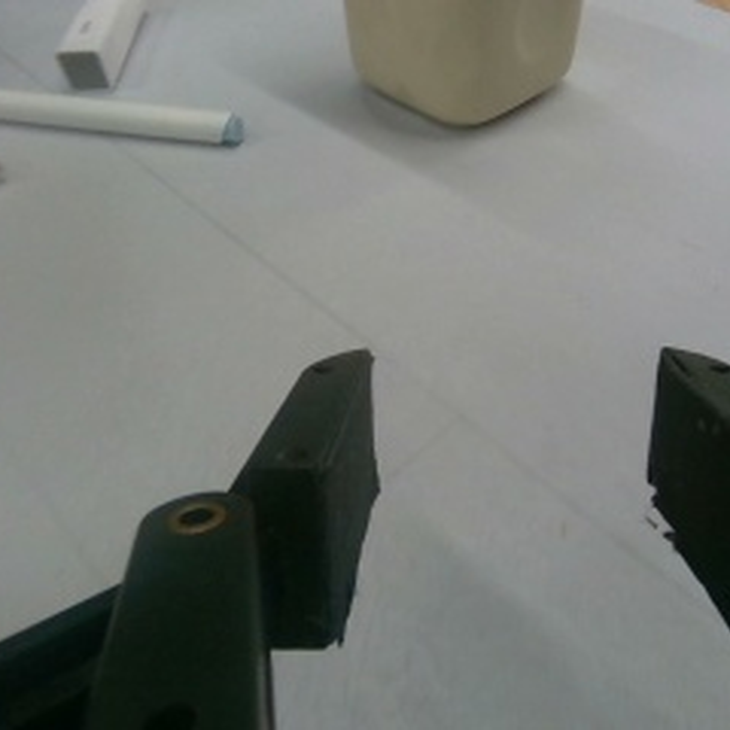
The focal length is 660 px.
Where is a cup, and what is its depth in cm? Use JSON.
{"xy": [466, 50], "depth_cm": 24.4}
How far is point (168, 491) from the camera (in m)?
0.17
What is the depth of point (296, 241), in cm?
23.1
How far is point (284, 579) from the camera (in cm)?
7.6
